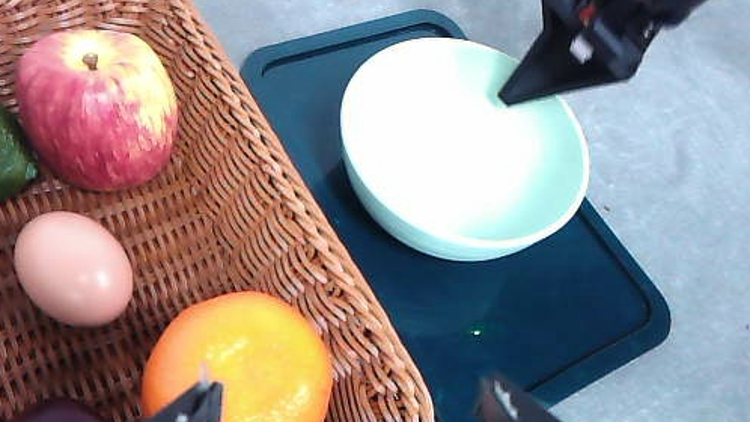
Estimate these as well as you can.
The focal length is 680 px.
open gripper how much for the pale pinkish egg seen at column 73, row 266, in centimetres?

~5.7 cm

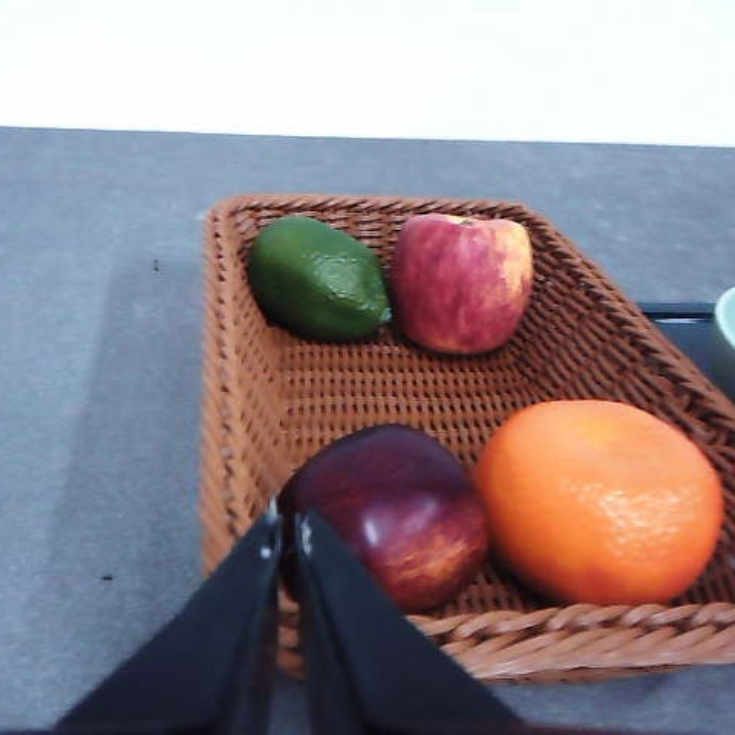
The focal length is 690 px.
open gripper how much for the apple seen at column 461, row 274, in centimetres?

~7.0 cm

